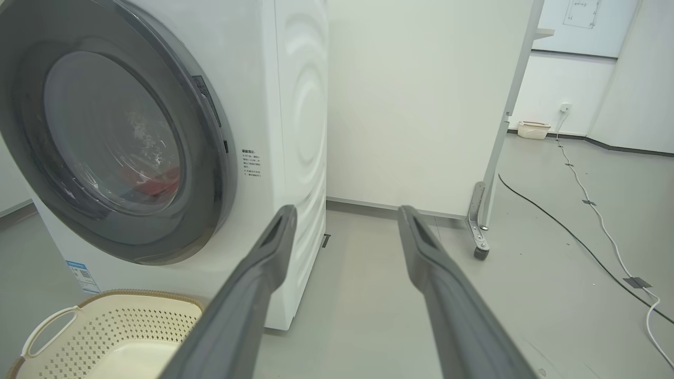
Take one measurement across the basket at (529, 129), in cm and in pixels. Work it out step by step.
Physical size ≈ 32.2 cm
Opposite edges: (517, 128), (547, 132)
Size in pixels = sqrt((547 - 517)^2 + (132 - 128)^2) = 30 px
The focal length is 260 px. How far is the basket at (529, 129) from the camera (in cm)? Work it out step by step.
Depth = focal length * physical size / size in pixels = 260 * 32.2 / 30 = 279.1 cm
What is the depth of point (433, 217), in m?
1.179
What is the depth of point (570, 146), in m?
2.548
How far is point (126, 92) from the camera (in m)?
0.397
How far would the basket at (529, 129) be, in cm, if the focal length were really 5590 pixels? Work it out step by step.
Depth = focal length * physical size / size in pixels = 5590 * 32.2 / 30 = 5999.9 cm
